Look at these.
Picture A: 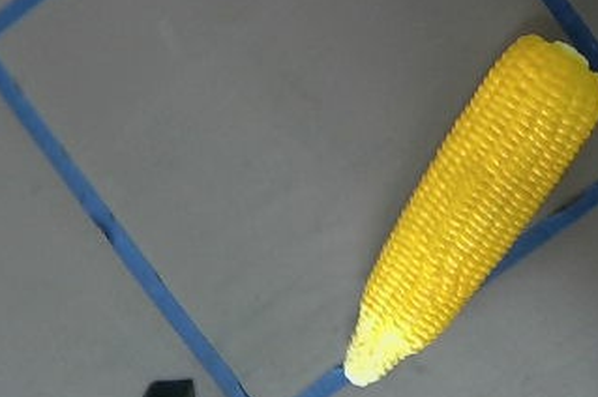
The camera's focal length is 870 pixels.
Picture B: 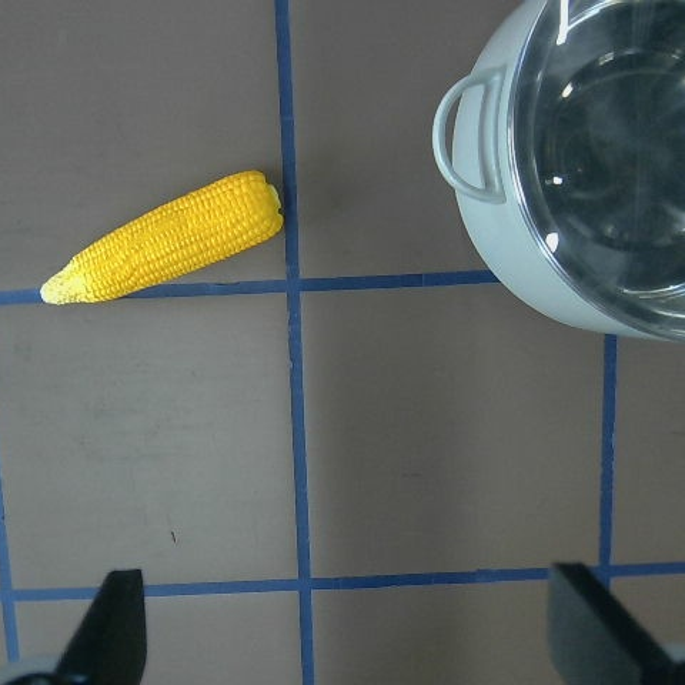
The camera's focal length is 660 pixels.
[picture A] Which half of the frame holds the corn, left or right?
Right

